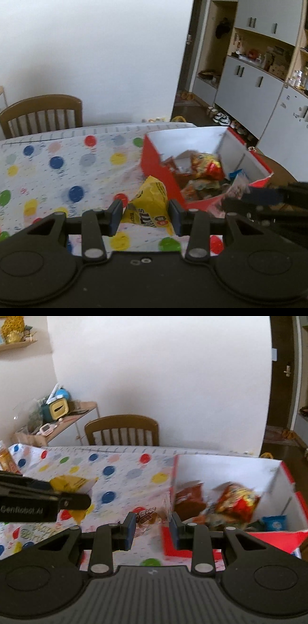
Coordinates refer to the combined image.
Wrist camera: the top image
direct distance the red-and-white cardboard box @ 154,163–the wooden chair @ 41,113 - 28.2 in.
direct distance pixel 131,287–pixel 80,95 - 48.5 in.
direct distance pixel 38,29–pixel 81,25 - 10.8 in.
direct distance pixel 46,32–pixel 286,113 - 86.1 in.
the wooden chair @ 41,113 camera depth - 29.4 in.
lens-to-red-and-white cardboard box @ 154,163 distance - 14.9 in.
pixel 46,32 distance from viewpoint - 27.9 in.
